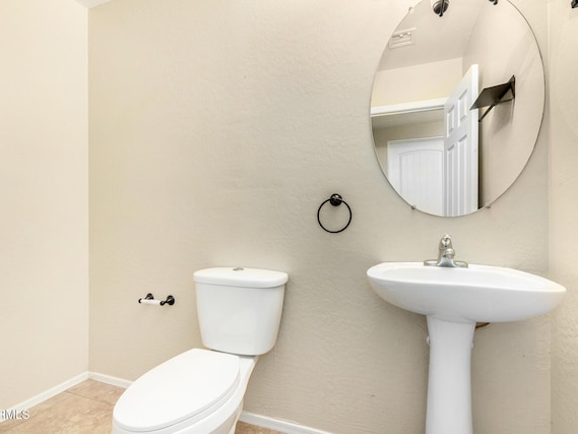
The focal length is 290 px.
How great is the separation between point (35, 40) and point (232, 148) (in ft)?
4.04

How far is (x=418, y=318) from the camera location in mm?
1204

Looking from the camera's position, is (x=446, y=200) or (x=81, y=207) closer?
(x=446, y=200)

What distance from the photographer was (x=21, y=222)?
1475 mm

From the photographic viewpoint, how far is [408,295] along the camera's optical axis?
0.93m

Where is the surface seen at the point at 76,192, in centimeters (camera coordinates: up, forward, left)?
(15, 173, 129)

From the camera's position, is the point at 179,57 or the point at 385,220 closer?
the point at 385,220

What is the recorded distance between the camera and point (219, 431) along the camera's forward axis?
0.90 m

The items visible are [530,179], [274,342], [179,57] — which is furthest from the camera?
[179,57]

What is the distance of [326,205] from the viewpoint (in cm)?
132

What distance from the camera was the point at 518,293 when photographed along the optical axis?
0.82 m

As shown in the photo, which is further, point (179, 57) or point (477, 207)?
point (179, 57)

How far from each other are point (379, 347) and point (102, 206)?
173 cm

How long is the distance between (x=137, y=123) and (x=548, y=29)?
6.31 ft

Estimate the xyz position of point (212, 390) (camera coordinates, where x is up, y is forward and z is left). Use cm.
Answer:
(-56, 93, 25)

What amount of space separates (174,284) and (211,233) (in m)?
0.37

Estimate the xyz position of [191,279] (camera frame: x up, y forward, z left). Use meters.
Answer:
(-0.33, 1.54, 0.52)

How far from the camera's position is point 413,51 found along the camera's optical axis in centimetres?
121

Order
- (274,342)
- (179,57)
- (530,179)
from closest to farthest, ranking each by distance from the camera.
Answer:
1. (530,179)
2. (274,342)
3. (179,57)

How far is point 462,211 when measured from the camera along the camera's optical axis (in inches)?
45.3

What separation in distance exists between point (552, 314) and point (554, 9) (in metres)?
1.09

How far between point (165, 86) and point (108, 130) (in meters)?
0.47

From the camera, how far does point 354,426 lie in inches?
50.0
